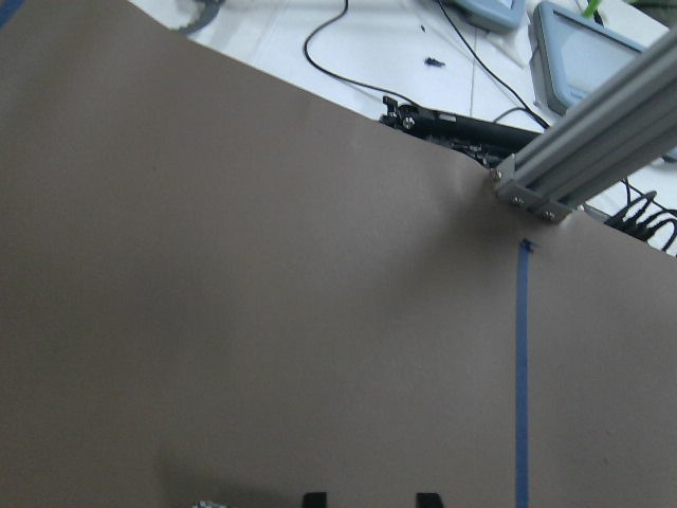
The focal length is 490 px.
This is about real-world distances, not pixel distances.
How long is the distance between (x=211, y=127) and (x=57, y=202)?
10.8 cm

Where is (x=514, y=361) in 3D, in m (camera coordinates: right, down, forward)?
(0.125, 0.074, 0.350)

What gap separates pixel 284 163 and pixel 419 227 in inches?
4.33

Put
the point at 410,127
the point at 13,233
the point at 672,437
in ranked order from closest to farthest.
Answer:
the point at 13,233
the point at 672,437
the point at 410,127

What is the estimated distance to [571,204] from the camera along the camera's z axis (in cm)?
39.9

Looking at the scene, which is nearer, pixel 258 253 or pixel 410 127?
pixel 258 253

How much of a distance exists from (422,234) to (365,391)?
12.8 centimetres

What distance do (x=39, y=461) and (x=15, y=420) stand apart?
0.02m

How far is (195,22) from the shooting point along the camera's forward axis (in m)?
0.49

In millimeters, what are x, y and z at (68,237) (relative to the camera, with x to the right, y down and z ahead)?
(-147, -10, 267)

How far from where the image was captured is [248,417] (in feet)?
0.87

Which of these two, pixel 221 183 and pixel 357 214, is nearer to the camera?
pixel 221 183

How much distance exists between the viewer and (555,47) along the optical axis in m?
0.71

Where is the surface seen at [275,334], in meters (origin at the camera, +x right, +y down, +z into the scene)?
(-0.037, 0.046, 0.290)

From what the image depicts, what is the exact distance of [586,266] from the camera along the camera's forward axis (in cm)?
42.4

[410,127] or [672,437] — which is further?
[410,127]

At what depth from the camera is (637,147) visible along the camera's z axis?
1.100ft

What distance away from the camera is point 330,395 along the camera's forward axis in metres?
0.29

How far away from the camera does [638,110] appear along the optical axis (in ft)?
1.02

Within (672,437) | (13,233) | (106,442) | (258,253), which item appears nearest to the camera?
(106,442)

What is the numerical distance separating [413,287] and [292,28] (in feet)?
1.20

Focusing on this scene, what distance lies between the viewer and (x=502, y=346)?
0.35 meters

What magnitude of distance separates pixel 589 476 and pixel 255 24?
0.52 metres
